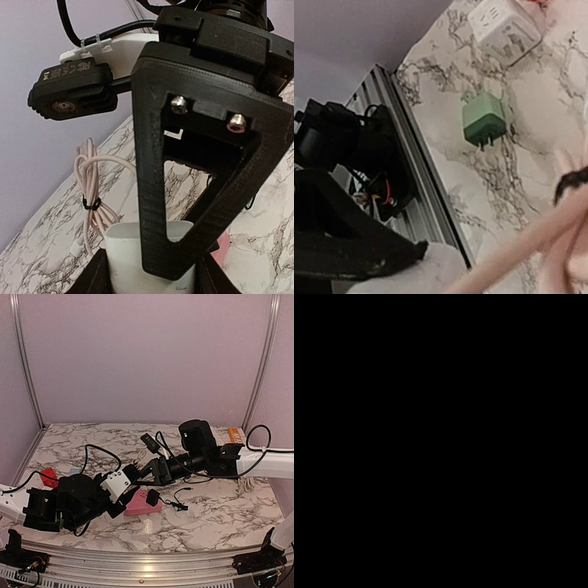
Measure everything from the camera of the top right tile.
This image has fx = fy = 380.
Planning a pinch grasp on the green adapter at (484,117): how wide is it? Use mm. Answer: Something like 47 mm.
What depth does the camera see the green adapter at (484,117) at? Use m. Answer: About 0.386 m from the camera.
